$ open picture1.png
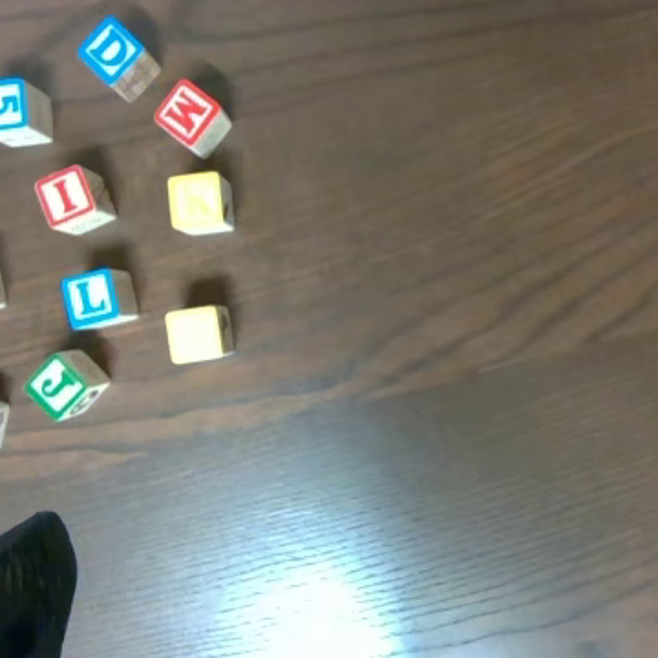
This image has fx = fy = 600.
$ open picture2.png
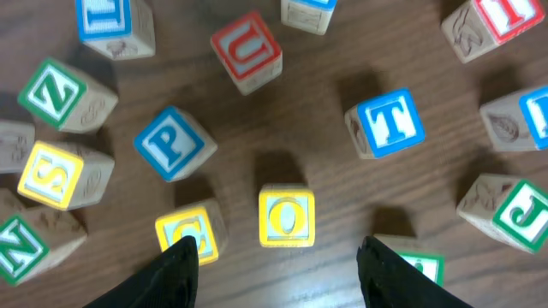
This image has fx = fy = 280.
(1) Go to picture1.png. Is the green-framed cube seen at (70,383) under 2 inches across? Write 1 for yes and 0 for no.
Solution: 1
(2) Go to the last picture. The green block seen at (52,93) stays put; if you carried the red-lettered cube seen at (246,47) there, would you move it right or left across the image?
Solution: left
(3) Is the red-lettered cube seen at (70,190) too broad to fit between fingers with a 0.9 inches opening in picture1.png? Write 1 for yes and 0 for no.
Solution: 1
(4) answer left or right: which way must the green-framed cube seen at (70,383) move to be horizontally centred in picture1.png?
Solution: right
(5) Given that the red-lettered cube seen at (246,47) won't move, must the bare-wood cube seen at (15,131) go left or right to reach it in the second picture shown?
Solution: right
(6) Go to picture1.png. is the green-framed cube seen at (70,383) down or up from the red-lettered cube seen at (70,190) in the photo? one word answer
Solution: down
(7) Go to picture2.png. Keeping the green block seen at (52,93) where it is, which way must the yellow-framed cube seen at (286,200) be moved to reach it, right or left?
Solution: left
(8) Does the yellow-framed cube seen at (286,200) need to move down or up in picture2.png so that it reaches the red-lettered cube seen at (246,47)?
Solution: up
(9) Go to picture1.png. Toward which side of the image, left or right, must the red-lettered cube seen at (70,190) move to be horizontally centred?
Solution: right
